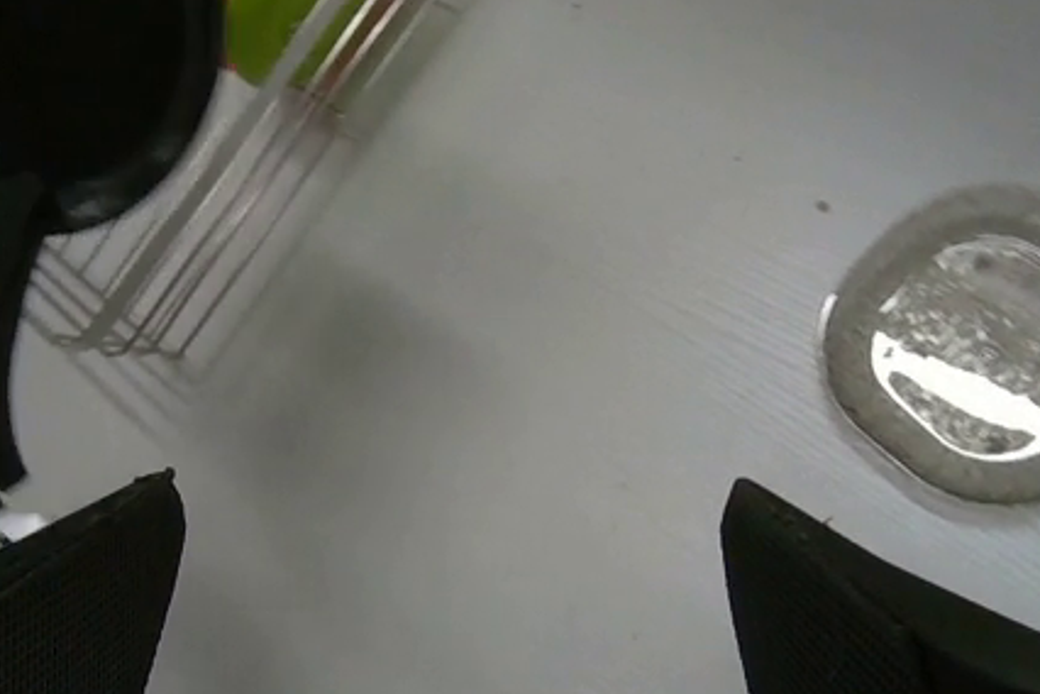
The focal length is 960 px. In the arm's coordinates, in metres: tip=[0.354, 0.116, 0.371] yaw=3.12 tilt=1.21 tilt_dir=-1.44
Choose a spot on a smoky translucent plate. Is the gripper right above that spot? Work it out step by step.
Smoky translucent plate: at (1004, 340)
Spot straight below the gripper: (753, 626)
Error right in the picture ≈ 0.128 m
Error up in the picture ≈ 0.130 m
Picture right, in the arm's axes = (cos(yaw), sin(yaw)) = (cos(3.12), sin(3.12)) = (-1.000, 0.022)
Picture up, in the arm's axes = (-sin(yaw), cos(yaw)) = (-0.022, -1.000)
Move = error right · picture right + error up · picture up = 0.128 · (-1.000, 0.022) + 0.130 · (-0.022, -1.000) = (-0.131, -0.127) m
Target = tip + move = (0.354, 0.116) + (-0.131, -0.127) = (0.223, -0.011) m
Distance to move = √((-0.131)² + (-0.127)²) = 0.182 m
Lined up (within 0.02 m)? 0.182 ≥ 0.02, so no
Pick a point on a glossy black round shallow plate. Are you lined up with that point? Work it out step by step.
Glossy black round shallow plate: at (54, 10)
Spot straight below the gripper: (753, 626)
Error right in the picture ≈ -0.221 m
Error up in the picture ≈ 0.227 m
Picture right, in the arm's axes = (cos(yaw), sin(yaw)) = (cos(3.12), sin(3.12)) = (-1.000, 0.022)
Picture up, in the arm's axes = (-sin(yaw), cos(yaw)) = (-0.022, -1.000)
Move = error right · picture right + error up · picture up = -0.221 · (-1.000, 0.022) + 0.227 · (-0.022, -1.000) = (0.216, -0.232) m
Target = tip + move = (0.354, 0.116) + (0.216, -0.232) = (0.570, -0.116) m
Distance to move = √(0.216² + (-0.232)²) = 0.317 m
Lined up (within 0.02 m)? 0.317 ≥ 0.02, so no
